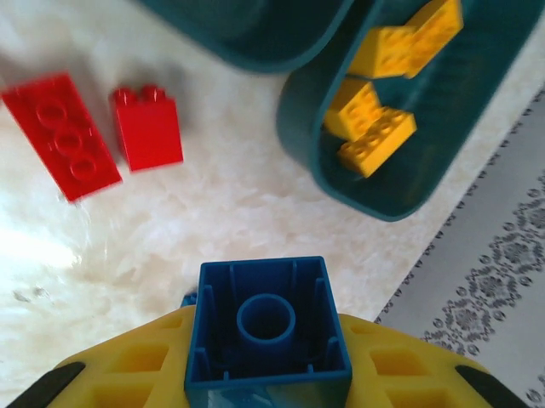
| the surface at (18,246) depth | 20.5 cm |
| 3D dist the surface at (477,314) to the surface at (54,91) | 55.7 cm |
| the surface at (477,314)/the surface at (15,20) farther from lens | The surface at (477,314) |
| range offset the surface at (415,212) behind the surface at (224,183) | 16.4 cm |
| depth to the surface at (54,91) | 16.4 cm |
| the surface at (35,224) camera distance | 20.5 cm |
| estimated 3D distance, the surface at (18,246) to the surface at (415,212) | 40.9 cm |
